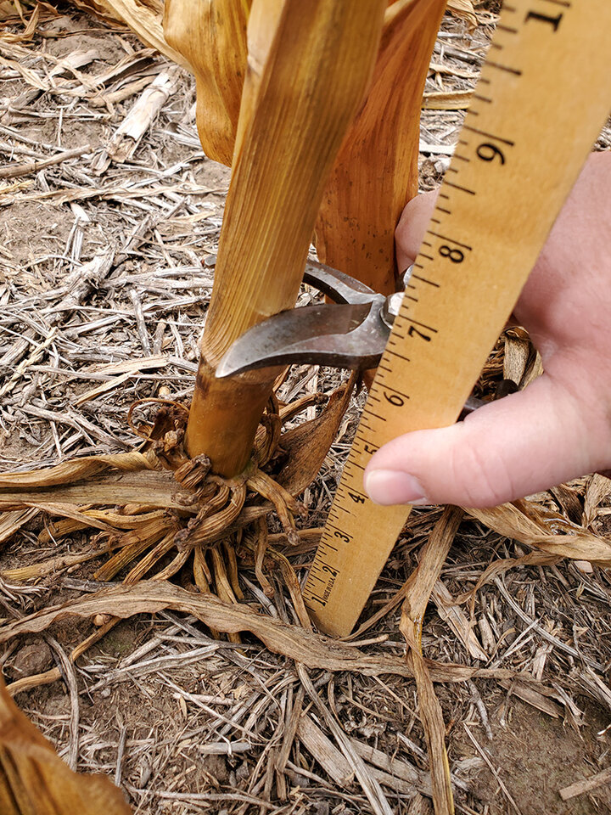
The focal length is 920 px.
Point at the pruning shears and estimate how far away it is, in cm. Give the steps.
Location: (328, 332)
Edges: (242, 334), (517, 385)
Size in the image = sqrt((517 - 242)^2 + (385 - 334)^2) = 280 px
True size ≈ 9.4 cm
Distance from the camera = focal length * true size / size in the image = 920 * 9.4 / 280 = 30.9 cm
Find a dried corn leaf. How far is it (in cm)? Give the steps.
Location: (312, 443)
Edges: (285, 488), (350, 383)
Size in the image = sqrt((350 - 285)^2 + (488 - 383)^2) = 123 px
True size ≈ 5.4 cm
Distance from the camera = focal length * true size / size in the image = 920 * 5.4 / 123 = 40.4 cm
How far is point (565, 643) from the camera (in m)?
0.402
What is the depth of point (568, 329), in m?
0.335
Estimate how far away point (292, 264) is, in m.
0.309
